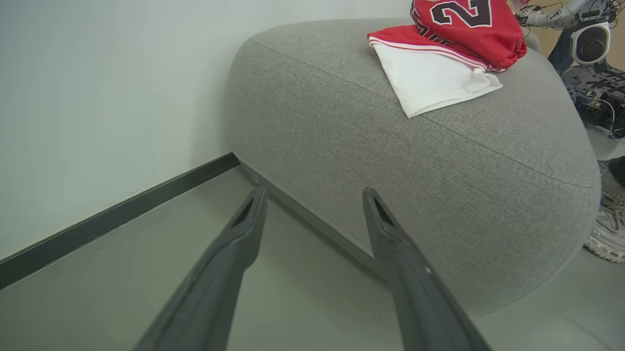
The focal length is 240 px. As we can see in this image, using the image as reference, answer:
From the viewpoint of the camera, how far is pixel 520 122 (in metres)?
0.253

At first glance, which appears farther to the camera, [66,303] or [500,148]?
[66,303]

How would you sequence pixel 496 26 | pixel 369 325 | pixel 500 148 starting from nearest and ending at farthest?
pixel 500 148
pixel 496 26
pixel 369 325

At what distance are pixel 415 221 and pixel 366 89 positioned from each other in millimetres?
174

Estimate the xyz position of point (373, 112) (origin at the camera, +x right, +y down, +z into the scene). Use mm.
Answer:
(71, -89, 282)

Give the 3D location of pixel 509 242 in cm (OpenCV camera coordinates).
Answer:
(20.7, 6.0, 24.5)

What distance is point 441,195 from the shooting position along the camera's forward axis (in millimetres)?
263

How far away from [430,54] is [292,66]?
0.186m

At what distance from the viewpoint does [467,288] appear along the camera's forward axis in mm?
296

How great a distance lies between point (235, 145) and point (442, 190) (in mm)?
374

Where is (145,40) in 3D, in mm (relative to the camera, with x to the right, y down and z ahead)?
(-246, -213, 328)

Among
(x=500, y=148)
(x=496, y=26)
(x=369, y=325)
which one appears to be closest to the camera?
(x=500, y=148)

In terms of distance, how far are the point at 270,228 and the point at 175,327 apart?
46.0 centimetres

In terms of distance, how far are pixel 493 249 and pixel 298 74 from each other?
32.2cm

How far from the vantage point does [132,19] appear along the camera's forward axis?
0.303 metres

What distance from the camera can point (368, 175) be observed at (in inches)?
12.10

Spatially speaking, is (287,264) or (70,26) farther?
(287,264)

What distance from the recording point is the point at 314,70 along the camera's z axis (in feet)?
1.041

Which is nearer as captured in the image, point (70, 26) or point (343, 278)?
point (70, 26)

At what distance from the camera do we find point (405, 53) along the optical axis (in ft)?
0.995

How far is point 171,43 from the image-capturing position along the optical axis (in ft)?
1.171

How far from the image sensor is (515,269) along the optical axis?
0.254 meters

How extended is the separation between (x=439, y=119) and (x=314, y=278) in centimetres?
34.2
